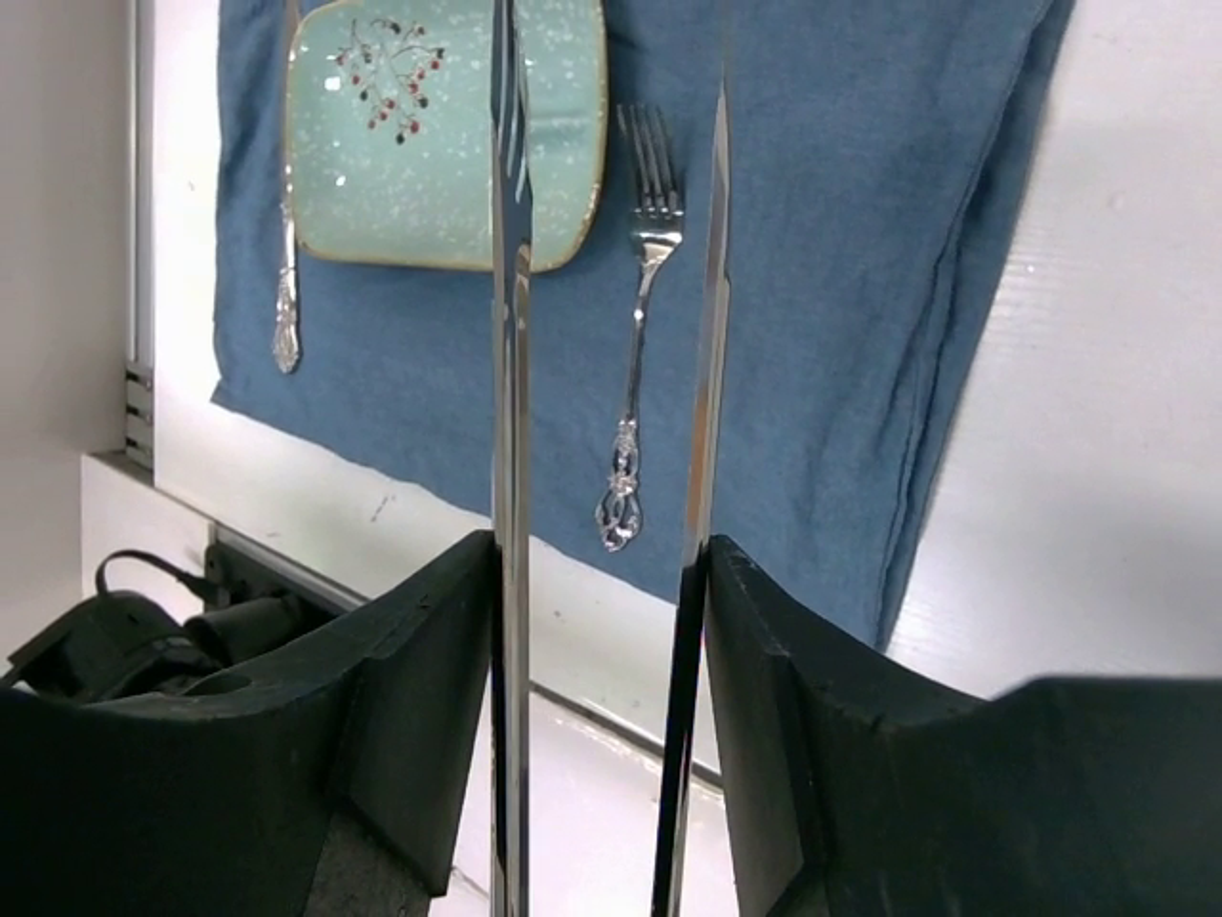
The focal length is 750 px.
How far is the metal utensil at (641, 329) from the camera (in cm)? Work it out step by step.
Real size ≈ 19.6 cm
Opposite edges: (630, 538), (653, 107)
Size in pixels = √((653 − 630)² + (538 − 107)²) = 432 px
Depth = focal length × real size / size in pixels = 750 × 19.6 / 432 = 34.0 cm
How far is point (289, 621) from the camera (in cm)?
49.4
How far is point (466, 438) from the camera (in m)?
0.406
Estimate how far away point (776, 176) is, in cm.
30.5
